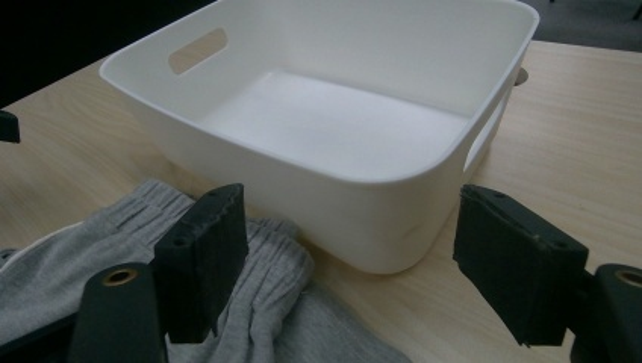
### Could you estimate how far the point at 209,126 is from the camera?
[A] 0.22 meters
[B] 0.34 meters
B

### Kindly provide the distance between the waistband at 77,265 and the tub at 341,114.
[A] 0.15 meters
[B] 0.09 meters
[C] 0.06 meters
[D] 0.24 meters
D

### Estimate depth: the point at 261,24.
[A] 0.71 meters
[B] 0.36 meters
B

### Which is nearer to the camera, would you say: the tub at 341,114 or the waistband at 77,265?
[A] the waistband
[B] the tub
A

